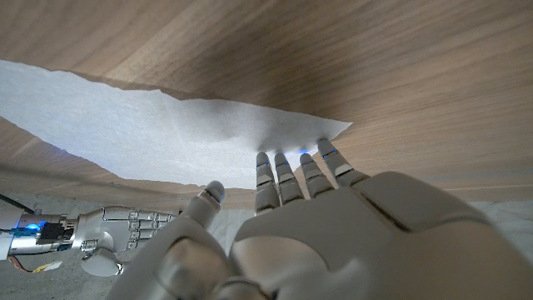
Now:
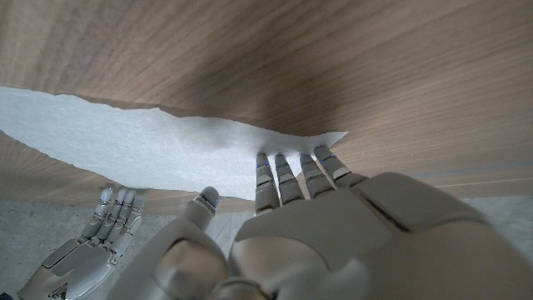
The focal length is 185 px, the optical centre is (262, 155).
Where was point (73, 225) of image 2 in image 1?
[76, 215]
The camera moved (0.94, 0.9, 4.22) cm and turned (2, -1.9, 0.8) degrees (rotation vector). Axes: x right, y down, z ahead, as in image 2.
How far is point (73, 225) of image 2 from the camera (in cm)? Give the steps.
Match in image 1: (76, 215)
Lens distortion: small, but non-square pixels can throw off triangulation
Depth ≈ 67.8 cm
